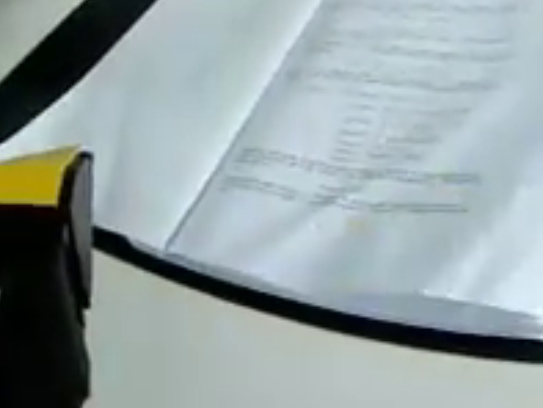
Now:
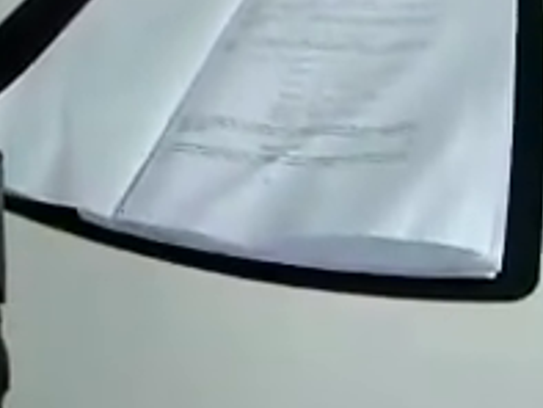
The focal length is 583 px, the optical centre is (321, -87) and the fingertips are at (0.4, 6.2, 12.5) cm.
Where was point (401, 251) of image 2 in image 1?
[457, 310]
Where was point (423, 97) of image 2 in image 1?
[487, 145]
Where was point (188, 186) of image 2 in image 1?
[243, 223]
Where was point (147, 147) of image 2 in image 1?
[202, 177]
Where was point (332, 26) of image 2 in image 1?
[397, 58]
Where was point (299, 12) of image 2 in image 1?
[363, 41]
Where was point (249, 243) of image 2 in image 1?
[304, 289]
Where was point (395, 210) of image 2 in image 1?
[453, 267]
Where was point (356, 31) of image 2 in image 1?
[422, 66]
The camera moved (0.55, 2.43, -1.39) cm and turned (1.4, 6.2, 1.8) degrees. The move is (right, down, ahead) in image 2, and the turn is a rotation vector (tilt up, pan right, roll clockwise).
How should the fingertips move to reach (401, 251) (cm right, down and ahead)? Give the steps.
In image 1: (457, 310)
Lens distortion: too large to triangulate
Depth by eye ≈ 19.4 cm
Right of the camera ≈ 3.0 cm
Down from the camera ≈ 12.9 cm
From the fingertips = (right, down, depth) - fingertips = (3.0, 12.9, 19.4) - (0.4, 6.2, 12.5) = (2.6, 6.7, 6.9) cm
Is that point where the fingertips would close? no
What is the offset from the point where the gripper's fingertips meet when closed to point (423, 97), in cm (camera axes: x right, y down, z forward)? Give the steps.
In image 1: (487, 145)
Lens distortion: too large to triangulate
Depth by eye ≈ 26.9 cm
Right of the camera ≈ 4.9 cm
Down from the camera ≈ 8.9 cm
From the fingertips = (right, down, depth) - fingertips = (4.9, 8.9, 26.9) - (0.4, 6.2, 12.5) = (4.5, 2.7, 14.4) cm
Is that point where the fingertips would close? no
